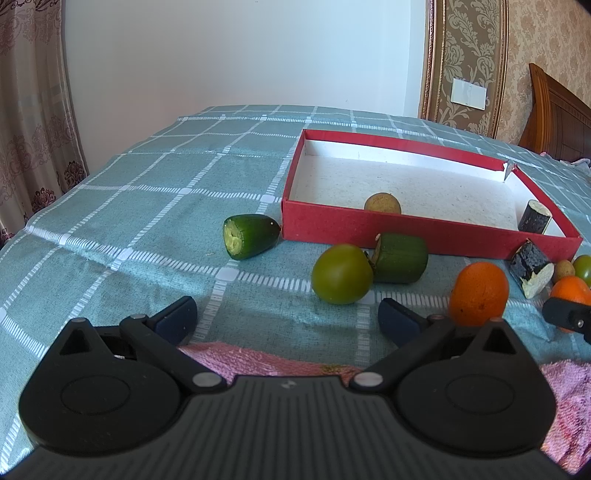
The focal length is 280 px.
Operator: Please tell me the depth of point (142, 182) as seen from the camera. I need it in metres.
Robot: About 0.293 m.
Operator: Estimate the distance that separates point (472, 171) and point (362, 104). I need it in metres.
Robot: About 0.622 m.
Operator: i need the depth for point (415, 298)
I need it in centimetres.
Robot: About 16.1 cm.
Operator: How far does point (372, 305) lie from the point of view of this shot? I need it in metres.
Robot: About 0.158 m.
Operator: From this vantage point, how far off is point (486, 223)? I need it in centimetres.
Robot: About 23.2 cm.
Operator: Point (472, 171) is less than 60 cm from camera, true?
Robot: Yes.
